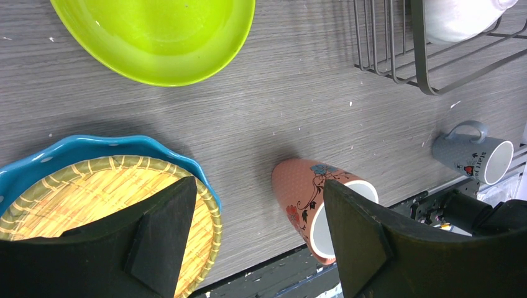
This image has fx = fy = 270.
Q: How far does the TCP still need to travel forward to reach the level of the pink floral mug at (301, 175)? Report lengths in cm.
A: 7.0
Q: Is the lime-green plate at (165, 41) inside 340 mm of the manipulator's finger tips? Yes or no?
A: yes
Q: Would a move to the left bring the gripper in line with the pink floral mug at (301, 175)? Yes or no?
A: no
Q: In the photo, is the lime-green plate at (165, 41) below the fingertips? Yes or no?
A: no
